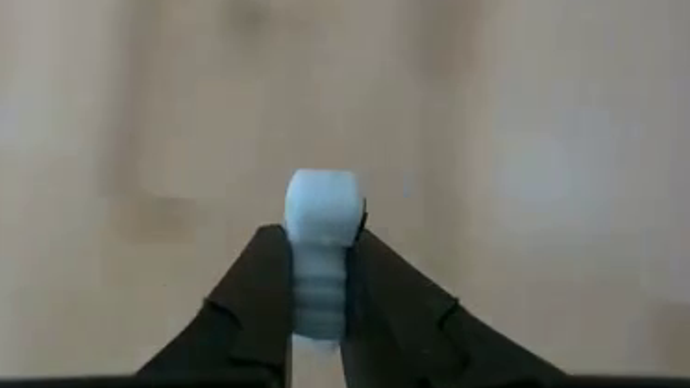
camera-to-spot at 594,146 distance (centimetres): 19
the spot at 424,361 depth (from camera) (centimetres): 7
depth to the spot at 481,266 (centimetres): 19
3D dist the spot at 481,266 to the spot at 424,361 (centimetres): 13
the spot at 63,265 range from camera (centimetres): 21
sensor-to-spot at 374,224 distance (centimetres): 20
